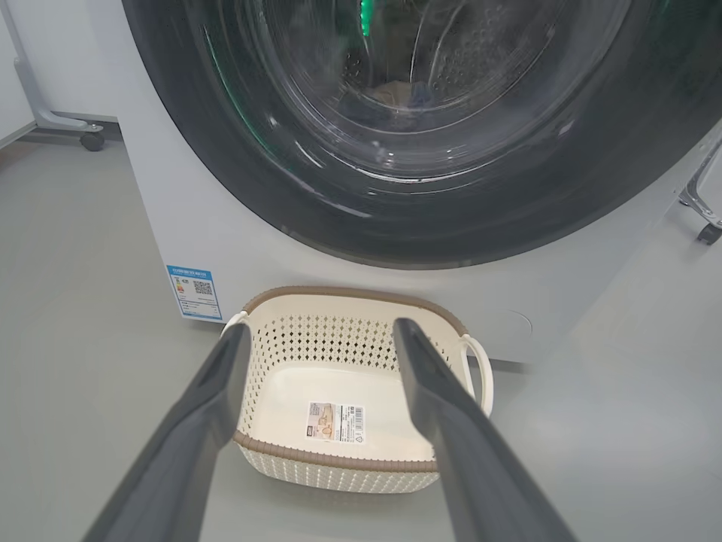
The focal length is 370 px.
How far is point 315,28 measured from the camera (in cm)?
32.2

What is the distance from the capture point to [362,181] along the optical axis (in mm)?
381

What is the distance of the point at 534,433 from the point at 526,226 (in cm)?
32.1

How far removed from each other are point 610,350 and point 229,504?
0.64 m

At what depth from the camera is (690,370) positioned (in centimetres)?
66.0

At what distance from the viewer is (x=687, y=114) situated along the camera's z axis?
11.46 inches

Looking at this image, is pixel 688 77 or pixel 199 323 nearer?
pixel 688 77

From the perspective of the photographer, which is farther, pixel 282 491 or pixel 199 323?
pixel 199 323

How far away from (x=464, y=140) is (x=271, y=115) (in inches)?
7.50

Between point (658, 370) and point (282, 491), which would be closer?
point (282, 491)

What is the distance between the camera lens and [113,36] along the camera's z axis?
296 millimetres

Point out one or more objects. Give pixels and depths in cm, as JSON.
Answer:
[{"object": "white washing machine", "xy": [163, 211], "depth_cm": 42.4}]

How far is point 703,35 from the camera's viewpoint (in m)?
0.26

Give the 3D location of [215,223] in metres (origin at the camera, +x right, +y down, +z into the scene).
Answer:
(-0.175, -0.057, 0.430)

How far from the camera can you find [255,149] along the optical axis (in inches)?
13.66

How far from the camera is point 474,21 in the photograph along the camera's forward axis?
0.32 m

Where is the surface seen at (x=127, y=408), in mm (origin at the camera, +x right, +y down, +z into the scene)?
(-310, 185, 460)

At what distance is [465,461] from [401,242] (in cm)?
32.8
